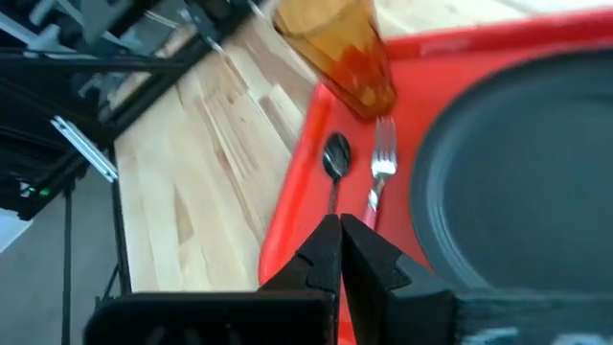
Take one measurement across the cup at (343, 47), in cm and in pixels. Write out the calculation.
True size ~ 6.7 cm
Edge pixels: (318, 71), (376, 19)
Size in the image = sqrt((376 - 318)**2 + (71 - 19)**2) = 78 px
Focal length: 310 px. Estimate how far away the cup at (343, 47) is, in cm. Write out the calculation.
Depth = focal length * true size / size in the image = 310 * 6.7 / 78 = 26.6 cm
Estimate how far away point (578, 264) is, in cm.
23.4
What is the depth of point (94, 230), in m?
2.140
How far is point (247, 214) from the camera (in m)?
0.417
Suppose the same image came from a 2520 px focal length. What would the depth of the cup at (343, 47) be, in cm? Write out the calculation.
Depth = focal length * true size / size in the image = 2520 * 6.7 / 78 = 216.5 cm
